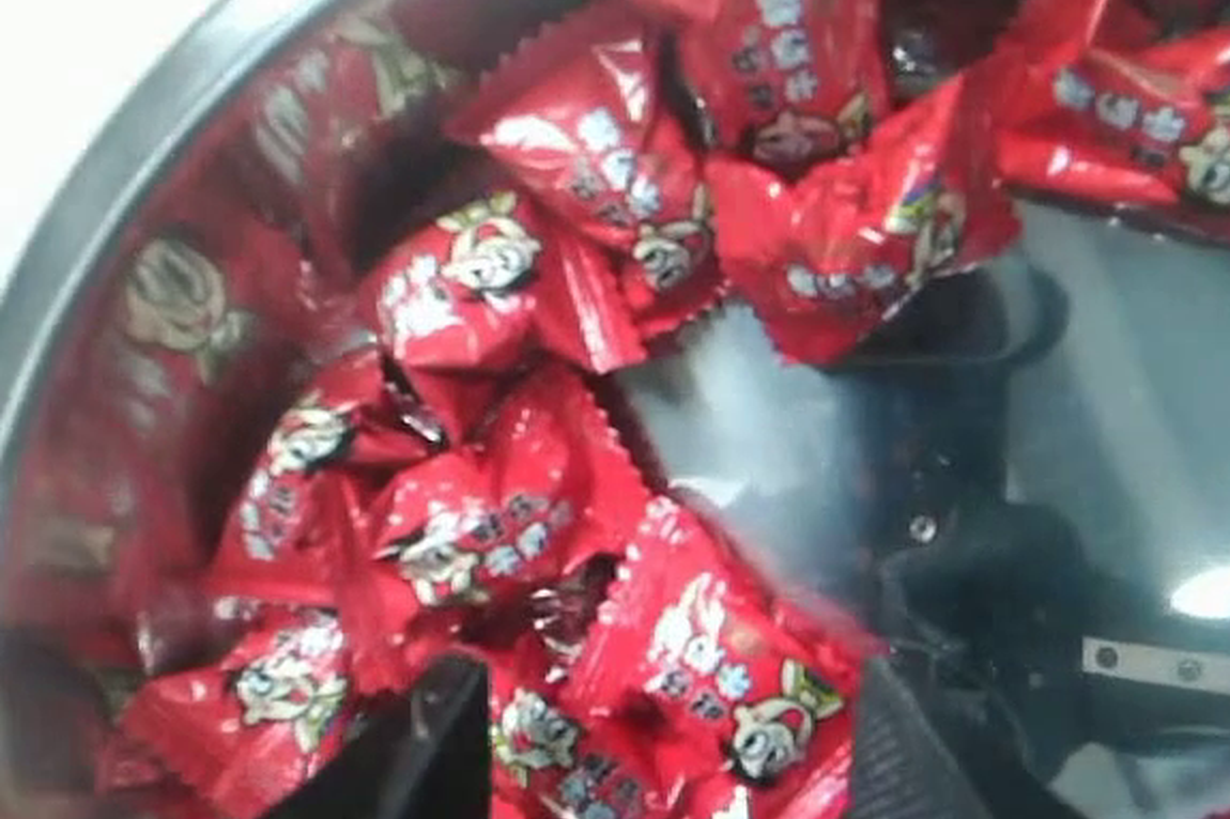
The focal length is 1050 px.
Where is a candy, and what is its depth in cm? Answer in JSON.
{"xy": [781, 69], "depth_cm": 11.4}
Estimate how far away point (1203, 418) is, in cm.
12.8
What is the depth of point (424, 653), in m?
0.137
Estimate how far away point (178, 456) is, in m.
0.145
